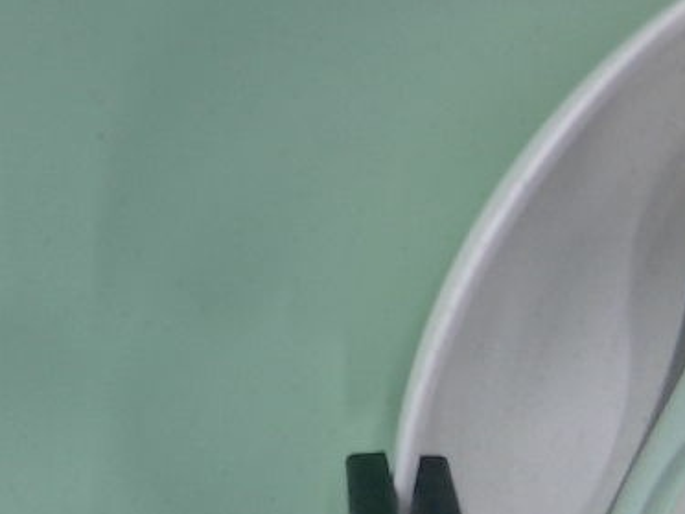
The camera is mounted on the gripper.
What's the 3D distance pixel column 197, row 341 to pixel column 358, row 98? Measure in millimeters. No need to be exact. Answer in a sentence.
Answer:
It comes to 54mm.
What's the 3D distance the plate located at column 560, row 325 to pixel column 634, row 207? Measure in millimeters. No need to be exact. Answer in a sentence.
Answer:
It comes to 29mm.
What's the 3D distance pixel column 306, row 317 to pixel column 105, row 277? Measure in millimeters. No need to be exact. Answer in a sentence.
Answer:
It comes to 39mm.
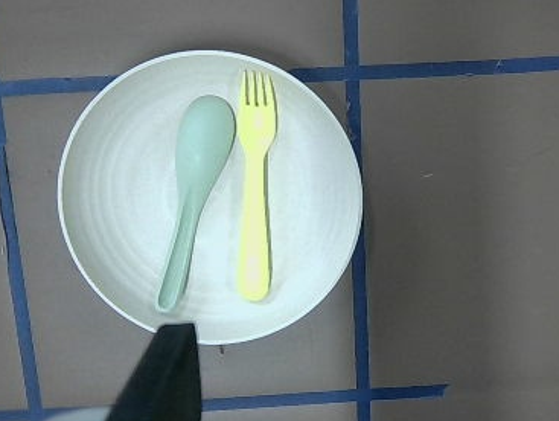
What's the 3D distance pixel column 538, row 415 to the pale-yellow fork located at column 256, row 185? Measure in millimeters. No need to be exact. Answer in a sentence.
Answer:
It comes to 276mm.
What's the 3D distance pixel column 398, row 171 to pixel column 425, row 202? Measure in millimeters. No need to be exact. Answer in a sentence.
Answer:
It comes to 30mm.
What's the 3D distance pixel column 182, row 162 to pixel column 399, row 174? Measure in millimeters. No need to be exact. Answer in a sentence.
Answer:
It comes to 149mm.
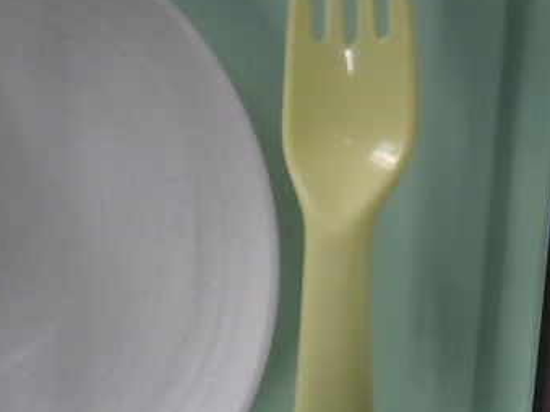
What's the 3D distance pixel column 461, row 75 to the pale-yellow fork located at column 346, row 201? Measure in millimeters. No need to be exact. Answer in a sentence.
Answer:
It comes to 79mm.
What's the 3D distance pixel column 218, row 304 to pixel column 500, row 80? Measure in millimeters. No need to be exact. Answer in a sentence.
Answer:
It comes to 102mm.
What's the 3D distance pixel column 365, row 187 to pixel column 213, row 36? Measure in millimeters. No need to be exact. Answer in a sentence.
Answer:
It comes to 86mm.
